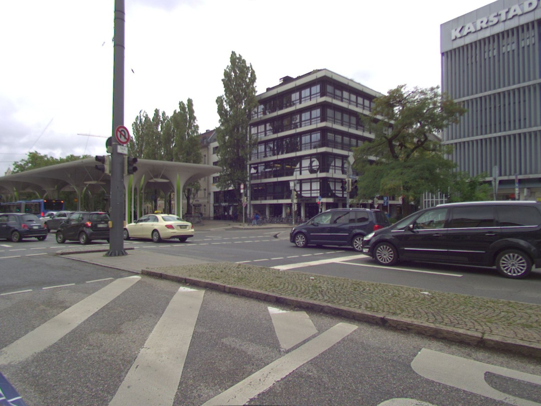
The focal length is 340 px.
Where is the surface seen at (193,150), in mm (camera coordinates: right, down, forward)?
(-16483, -10988, 71297)

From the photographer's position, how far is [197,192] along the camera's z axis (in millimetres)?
70612

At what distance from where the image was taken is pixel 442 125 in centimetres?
1881

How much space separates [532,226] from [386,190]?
1146cm

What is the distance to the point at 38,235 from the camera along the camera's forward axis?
17227 mm

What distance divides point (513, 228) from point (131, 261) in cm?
965

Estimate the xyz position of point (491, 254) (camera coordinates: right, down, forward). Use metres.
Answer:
(5.01, 1.15, 7.94)

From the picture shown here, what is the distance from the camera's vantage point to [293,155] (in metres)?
53.0

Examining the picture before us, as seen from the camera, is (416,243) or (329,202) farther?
(329,202)

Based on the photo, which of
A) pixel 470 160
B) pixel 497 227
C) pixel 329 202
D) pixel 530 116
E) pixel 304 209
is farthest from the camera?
pixel 304 209

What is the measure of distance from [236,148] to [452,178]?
39408 mm

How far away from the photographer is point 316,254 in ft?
39.7

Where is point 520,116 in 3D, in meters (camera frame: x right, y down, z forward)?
(22.42, -7.58, 31.41)

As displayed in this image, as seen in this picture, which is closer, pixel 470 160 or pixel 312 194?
pixel 470 160

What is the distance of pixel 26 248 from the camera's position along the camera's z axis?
14116mm

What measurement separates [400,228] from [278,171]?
160ft

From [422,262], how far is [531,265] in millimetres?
2229

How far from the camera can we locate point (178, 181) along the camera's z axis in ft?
132

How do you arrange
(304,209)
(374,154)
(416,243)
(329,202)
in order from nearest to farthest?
(416,243) → (374,154) → (329,202) → (304,209)

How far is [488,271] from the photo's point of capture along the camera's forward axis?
28.7 ft

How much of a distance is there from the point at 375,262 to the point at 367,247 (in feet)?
9.20

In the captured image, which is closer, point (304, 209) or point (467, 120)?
point (467, 120)

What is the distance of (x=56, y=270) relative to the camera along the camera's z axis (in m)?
8.13
